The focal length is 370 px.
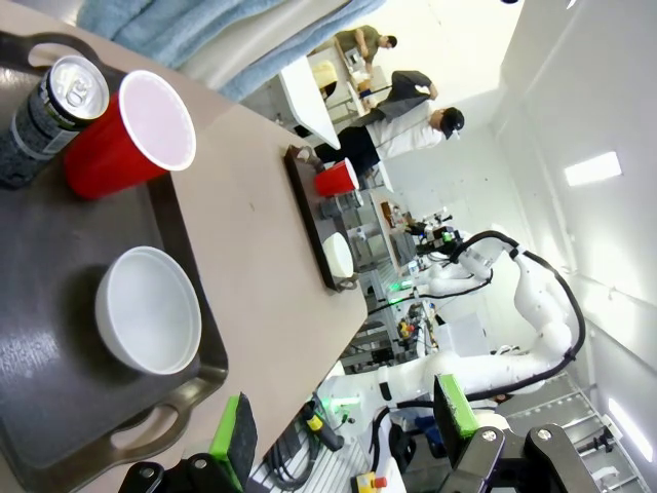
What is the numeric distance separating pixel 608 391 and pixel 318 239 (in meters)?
3.765

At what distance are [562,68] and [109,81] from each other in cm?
325.7

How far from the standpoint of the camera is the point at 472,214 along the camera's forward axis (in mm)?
4544

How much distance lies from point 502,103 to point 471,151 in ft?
2.705

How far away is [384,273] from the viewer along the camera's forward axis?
2.786 m

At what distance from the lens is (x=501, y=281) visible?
4136 millimetres

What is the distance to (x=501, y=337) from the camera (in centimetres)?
416.4

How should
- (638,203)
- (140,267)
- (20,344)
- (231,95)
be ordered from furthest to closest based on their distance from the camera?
(638,203)
(231,95)
(140,267)
(20,344)

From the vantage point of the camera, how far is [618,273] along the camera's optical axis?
2.465 metres

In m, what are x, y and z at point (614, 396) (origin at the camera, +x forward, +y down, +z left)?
(2.712, 1.436, -2.842)

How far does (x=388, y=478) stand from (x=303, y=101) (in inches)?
55.48

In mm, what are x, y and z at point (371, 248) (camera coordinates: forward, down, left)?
(3208, -36, -371)

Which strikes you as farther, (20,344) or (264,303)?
(264,303)

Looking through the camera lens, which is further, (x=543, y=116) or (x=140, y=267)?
(x=543, y=116)

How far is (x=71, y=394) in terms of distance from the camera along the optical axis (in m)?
0.230

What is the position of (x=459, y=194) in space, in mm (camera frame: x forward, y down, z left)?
(4579, -744, -1695)

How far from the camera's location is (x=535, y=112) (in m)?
3.154

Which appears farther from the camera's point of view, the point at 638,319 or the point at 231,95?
the point at 638,319

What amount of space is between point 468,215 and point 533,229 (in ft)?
2.850

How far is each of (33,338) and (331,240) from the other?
0.718 meters

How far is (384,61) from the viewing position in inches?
158.23

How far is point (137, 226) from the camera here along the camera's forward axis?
36.7 cm

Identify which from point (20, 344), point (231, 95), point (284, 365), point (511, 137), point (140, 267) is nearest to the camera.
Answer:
point (20, 344)
